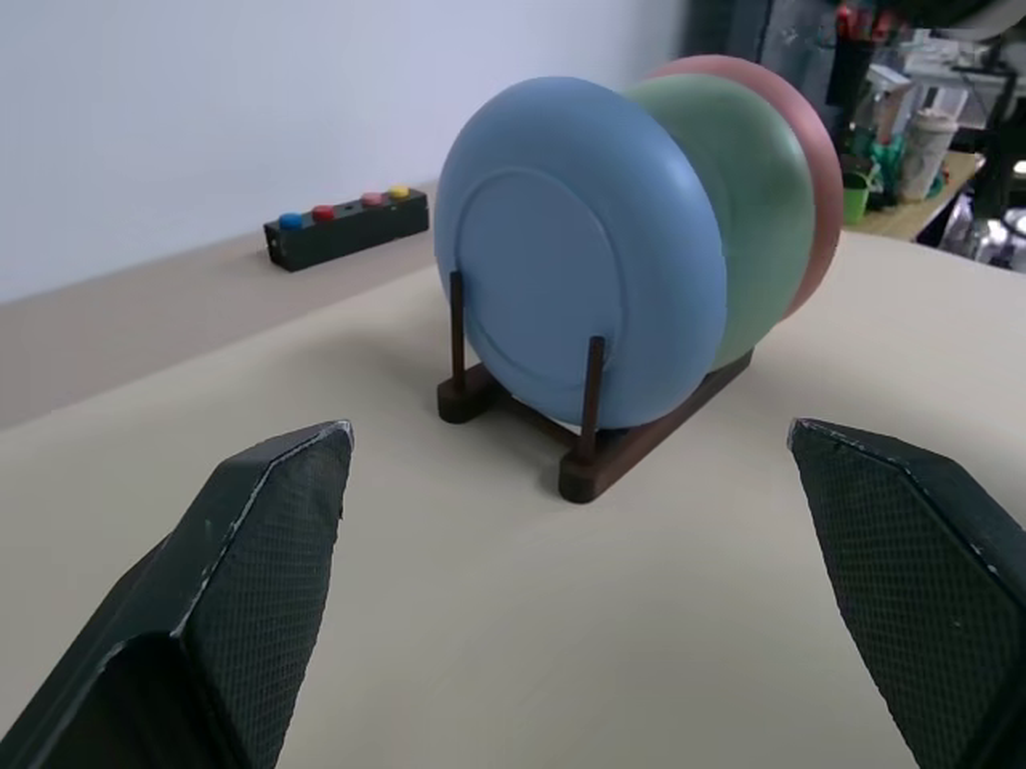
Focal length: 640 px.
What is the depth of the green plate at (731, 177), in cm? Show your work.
Actual size ≈ 14.5 cm
Endpoints: (698, 76), (778, 319)
Size in pixels = √((778 − 698)² + (319 − 76)²) = 256 px
Distance = focal length × actual size ÷ size in pixels = 640 × 14.5 ÷ 256 = 36.2 cm
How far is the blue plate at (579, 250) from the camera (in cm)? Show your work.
Actual size ≈ 17.3 cm
Endpoints: (505, 92), (658, 416)
Size in pixels = √((658 − 505)² + (416 − 92)²) = 358 px
Distance = focal length × actual size ÷ size in pixels = 640 × 17.3 ÷ 358 = 30.9 cm
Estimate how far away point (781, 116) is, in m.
0.351
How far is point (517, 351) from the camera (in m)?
0.349
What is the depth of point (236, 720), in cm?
6.2
